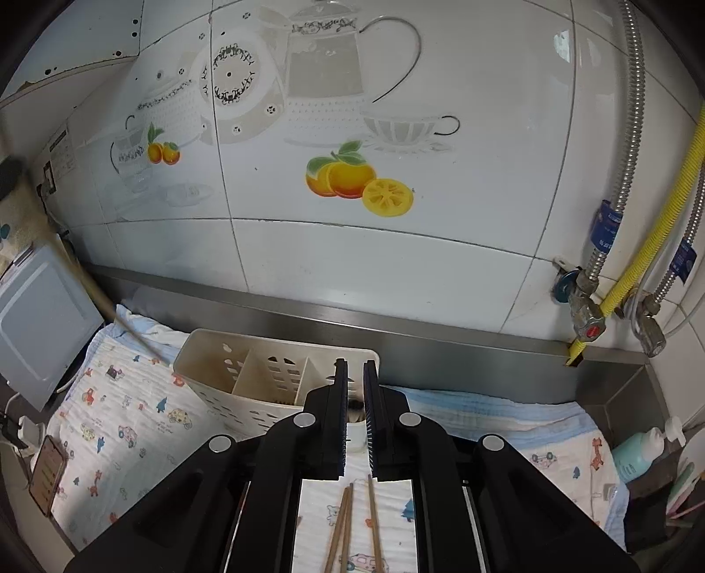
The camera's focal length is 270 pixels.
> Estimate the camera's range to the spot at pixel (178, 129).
213 mm from the camera.
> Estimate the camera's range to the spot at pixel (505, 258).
238 mm from the camera.
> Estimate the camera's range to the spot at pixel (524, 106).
142 mm from the camera.
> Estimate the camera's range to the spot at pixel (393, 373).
356 mm from the camera.
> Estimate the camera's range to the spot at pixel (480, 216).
219 mm from the camera.
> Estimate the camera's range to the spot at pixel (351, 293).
315 mm from the camera.
